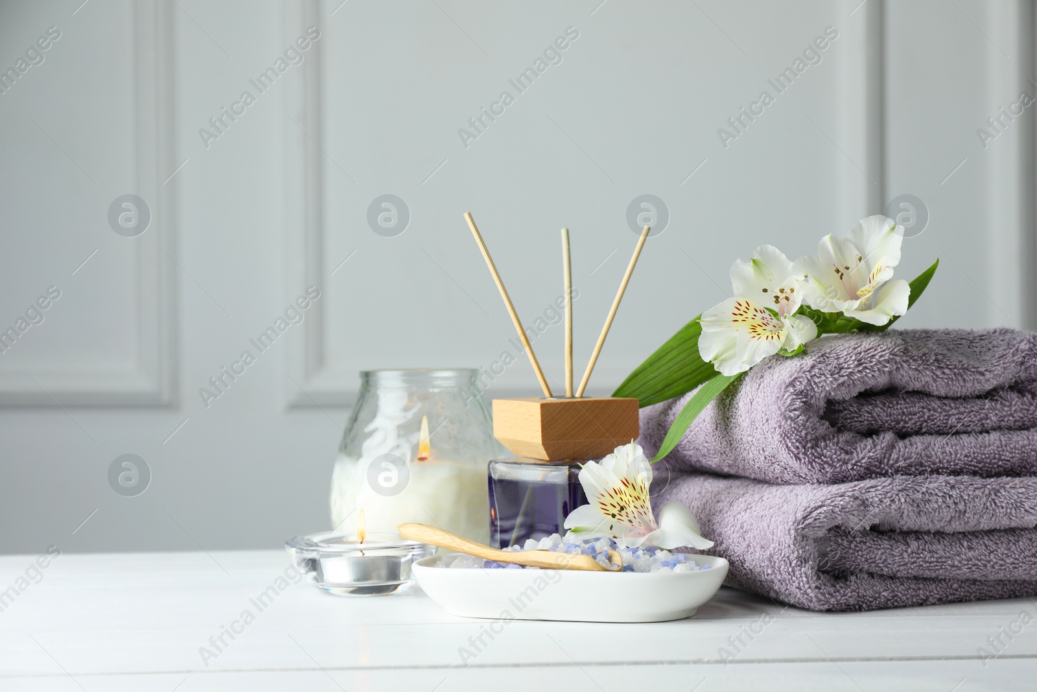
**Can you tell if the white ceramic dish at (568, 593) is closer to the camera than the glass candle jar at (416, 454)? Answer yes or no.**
Yes

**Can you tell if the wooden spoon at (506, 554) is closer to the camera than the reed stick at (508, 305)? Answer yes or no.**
Yes

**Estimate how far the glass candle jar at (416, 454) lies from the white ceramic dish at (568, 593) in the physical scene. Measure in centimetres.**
About 15.5 cm apart.

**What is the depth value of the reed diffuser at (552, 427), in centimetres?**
60.8 cm, roughly.

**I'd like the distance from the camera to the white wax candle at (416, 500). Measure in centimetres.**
The camera is 65.7 cm from the white wax candle at (416, 500).

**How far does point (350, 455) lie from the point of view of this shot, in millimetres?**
About 678 mm from the camera.

